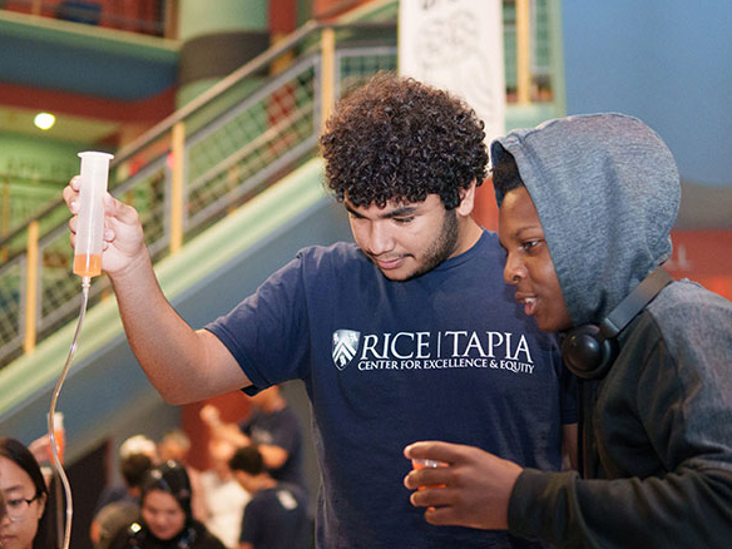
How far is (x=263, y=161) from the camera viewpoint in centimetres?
936

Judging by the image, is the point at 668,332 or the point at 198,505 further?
the point at 198,505

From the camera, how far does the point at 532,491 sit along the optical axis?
1202mm

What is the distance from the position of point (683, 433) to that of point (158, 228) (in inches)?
296

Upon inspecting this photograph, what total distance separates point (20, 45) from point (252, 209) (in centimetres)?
581

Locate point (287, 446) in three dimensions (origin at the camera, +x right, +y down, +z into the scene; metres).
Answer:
(-0.47, 1.03, 6.28)

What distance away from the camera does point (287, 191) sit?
6.64 m

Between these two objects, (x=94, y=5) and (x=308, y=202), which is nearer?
(x=308, y=202)

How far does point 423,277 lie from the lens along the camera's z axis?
1997 mm

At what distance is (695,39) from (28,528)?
14.7 feet

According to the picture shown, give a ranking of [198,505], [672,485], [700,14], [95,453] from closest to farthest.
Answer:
[672,485] → [700,14] → [198,505] → [95,453]

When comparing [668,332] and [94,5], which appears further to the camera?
[94,5]

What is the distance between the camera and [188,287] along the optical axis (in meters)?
6.39

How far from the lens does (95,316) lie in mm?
6515

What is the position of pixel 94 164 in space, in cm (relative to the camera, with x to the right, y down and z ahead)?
(-42, -17, 165)

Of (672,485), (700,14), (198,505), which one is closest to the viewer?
(672,485)

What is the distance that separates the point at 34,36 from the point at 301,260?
32.8 feet

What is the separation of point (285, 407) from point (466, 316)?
4.60 metres

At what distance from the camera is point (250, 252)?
647 cm

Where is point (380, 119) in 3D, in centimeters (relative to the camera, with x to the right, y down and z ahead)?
(3, -29, 196)

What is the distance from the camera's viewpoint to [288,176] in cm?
695

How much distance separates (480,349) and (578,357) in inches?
22.9

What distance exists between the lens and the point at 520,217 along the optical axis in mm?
1404
